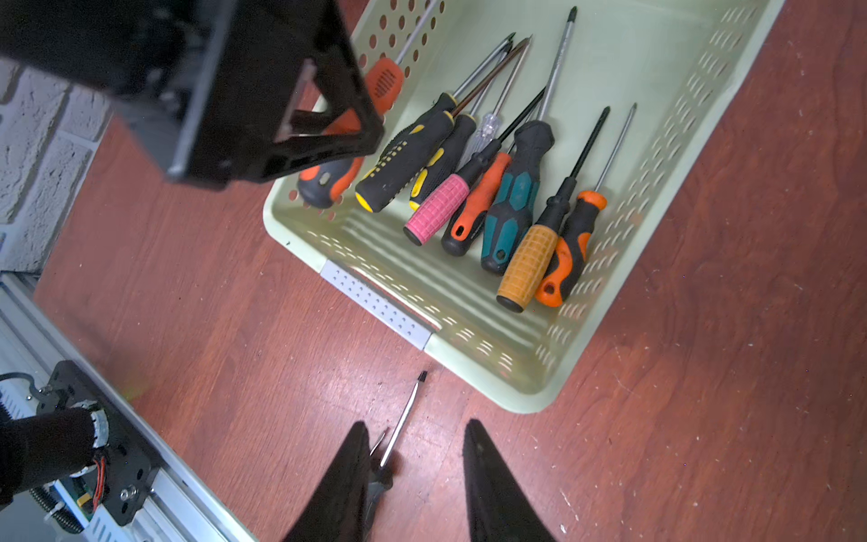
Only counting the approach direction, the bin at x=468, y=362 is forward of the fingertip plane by 5.7 centimeters.
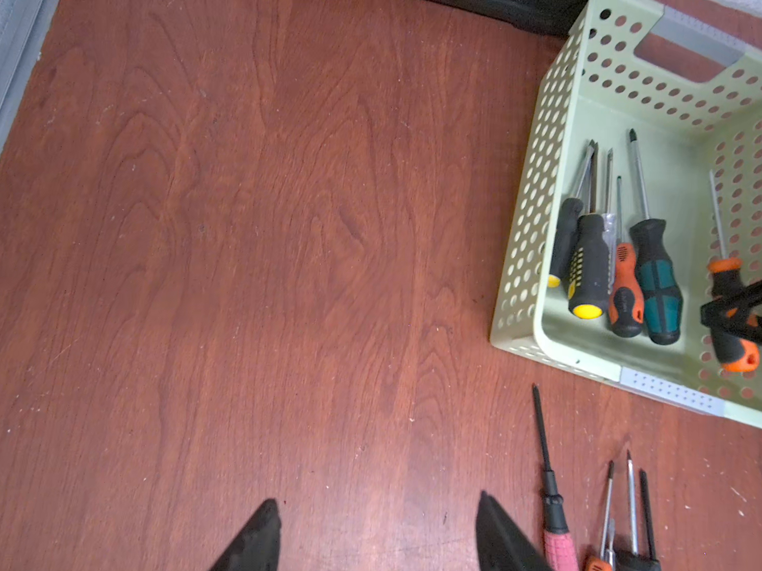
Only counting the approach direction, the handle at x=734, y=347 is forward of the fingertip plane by 15.4 centimeters.
